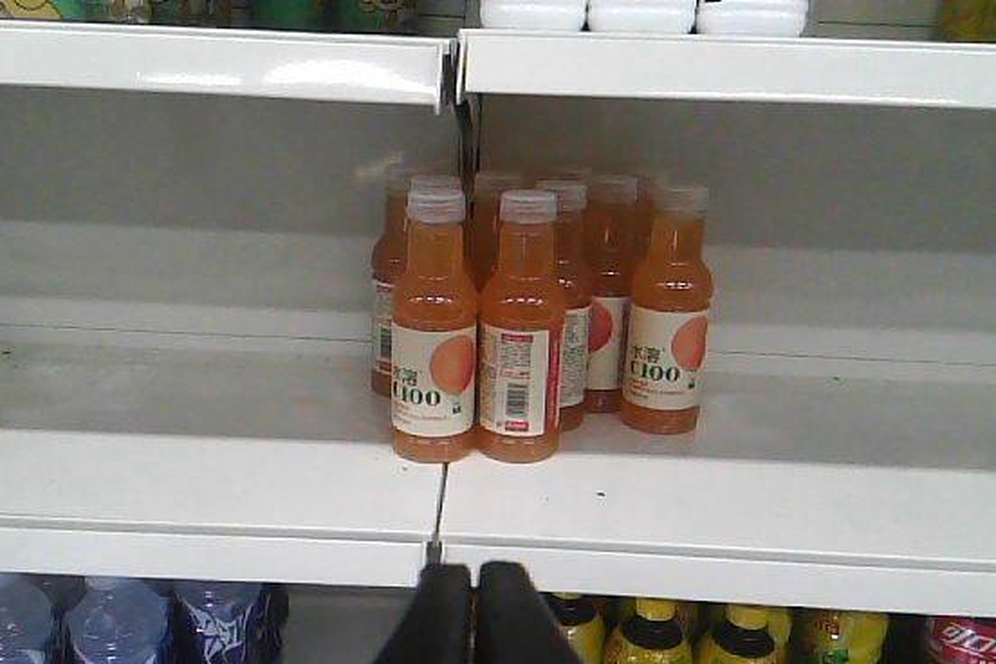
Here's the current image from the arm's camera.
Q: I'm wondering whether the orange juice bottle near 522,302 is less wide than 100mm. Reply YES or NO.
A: YES
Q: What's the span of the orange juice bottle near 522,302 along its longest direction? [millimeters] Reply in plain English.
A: The real-world length of the orange juice bottle near 522,302 comes to approximately 195mm.
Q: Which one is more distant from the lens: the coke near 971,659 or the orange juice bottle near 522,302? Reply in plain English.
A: Seen from the camera, of the coke near 971,659 and the orange juice bottle near 522,302 the further one is the coke.
